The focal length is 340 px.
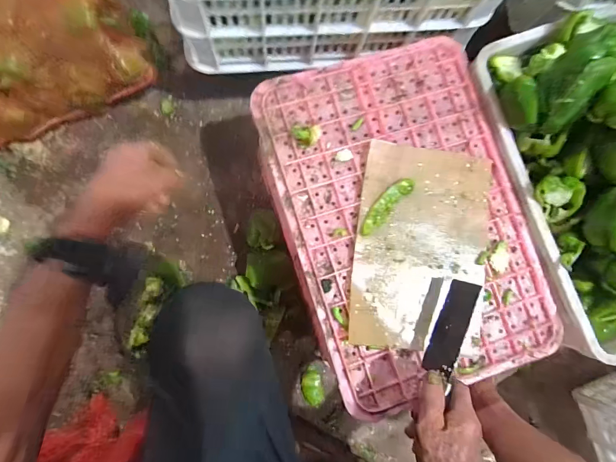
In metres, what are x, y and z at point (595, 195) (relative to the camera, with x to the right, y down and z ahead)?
(0.416, -0.052, 0.490)

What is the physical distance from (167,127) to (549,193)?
734 mm

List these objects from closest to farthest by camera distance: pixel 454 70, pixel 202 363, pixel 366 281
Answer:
pixel 202 363 → pixel 366 281 → pixel 454 70

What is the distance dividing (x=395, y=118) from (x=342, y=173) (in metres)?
0.120

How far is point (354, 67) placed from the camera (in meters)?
0.522

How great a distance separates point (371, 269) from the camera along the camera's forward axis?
0.483 m

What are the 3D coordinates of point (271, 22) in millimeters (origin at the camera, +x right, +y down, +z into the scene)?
(-54, -310, 504)

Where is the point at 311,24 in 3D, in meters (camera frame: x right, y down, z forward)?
(0.005, -0.314, 0.516)

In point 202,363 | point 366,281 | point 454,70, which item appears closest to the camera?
point 202,363

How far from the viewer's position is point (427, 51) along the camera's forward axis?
0.528 metres

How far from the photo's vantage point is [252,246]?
2.288ft

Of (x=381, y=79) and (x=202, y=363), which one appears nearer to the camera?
(x=202, y=363)

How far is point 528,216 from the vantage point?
50.4 centimetres

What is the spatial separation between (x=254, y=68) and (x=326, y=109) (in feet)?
0.627

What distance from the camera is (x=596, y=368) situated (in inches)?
32.57

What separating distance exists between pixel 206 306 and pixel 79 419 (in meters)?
0.613

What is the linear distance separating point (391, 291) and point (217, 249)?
1.336ft

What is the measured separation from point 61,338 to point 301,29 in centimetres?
51.2

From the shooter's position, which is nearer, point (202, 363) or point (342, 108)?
point (202, 363)

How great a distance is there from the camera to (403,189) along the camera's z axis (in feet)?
1.636

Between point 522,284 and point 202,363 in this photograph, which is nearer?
point 202,363

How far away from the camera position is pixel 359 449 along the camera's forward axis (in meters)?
0.726

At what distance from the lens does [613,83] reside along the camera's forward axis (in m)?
0.440
